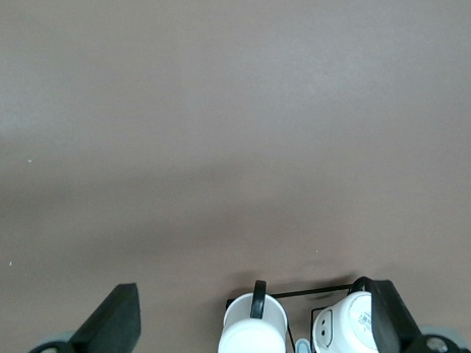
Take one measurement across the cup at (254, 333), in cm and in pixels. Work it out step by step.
Physical size ≈ 8.0 cm
Edges: (223, 331), (285, 335)
Size in the image = √((285 - 223)² + (335 - 331)²) = 62 px
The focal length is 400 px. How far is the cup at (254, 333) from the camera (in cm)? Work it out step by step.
Distance = focal length · physical size / size in the image = 400 · 8.0 / 62 = 51.6 cm
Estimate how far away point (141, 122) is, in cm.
61.1
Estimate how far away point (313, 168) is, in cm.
62.7
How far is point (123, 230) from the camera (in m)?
0.629
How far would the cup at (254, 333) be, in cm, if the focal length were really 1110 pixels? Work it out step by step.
Distance = focal length · physical size / size in the image = 1110 · 8.0 / 62 = 143.2 cm
